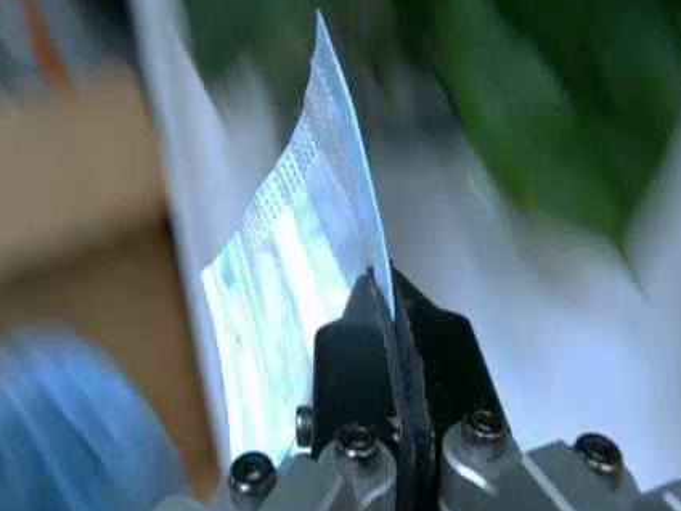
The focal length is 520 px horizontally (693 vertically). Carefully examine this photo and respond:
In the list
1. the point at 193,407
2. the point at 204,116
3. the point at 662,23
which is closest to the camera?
the point at 662,23

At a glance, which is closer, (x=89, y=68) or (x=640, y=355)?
(x=640, y=355)

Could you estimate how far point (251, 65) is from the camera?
336 millimetres

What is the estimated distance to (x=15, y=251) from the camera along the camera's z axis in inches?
27.07

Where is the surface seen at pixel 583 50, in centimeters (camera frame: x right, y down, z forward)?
(14.7, -9.2, 32.3)

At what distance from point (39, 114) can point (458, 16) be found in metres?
0.667

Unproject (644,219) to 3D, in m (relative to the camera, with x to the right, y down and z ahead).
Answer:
(0.190, -0.017, 0.330)

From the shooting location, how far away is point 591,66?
32.2 cm

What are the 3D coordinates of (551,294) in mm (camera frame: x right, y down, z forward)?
(176, 25, 438)

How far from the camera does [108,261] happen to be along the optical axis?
2.516 ft

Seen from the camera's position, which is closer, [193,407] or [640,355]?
[640,355]

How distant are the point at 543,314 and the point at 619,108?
0.163 metres

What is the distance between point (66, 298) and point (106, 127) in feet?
0.674

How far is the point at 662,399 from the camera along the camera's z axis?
457 millimetres

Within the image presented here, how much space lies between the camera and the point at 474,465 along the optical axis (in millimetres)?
90

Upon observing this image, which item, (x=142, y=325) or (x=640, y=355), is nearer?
(x=640, y=355)

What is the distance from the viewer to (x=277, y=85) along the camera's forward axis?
32.3cm

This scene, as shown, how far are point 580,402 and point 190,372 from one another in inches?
26.24

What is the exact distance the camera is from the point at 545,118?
0.342 m

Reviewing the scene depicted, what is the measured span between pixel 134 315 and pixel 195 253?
142mm

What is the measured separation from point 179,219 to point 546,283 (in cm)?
58.9

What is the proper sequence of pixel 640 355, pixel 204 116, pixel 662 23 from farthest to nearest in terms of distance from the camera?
pixel 204 116 → pixel 640 355 → pixel 662 23

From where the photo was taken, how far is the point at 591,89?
1.069ft
